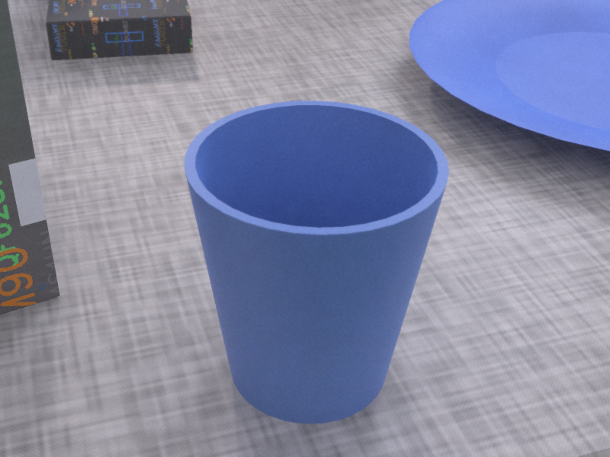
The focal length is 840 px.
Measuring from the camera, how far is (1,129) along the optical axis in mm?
261

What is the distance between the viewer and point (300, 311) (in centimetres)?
22.4

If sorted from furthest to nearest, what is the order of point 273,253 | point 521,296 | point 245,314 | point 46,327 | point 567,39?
point 567,39 > point 521,296 > point 46,327 > point 245,314 > point 273,253

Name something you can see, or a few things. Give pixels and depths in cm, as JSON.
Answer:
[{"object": "cup", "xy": [313, 282], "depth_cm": 21.6}]

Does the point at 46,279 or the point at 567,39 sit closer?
the point at 46,279

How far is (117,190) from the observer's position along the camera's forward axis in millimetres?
365

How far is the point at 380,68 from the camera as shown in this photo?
1.573ft

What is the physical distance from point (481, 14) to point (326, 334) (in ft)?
1.132

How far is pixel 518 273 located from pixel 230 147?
0.433 feet

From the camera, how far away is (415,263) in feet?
0.761

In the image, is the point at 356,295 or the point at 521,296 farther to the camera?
the point at 521,296

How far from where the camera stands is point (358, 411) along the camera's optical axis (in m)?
0.263

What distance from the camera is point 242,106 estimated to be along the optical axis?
43.5 cm

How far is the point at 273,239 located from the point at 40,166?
20.7cm

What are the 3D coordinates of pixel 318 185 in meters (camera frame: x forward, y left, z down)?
(0.275, -0.004, -0.014)

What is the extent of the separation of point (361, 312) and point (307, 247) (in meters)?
0.031

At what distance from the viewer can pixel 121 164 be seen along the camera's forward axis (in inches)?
15.09

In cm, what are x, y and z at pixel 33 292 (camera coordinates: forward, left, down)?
(29.8, 9.6, 2.3)
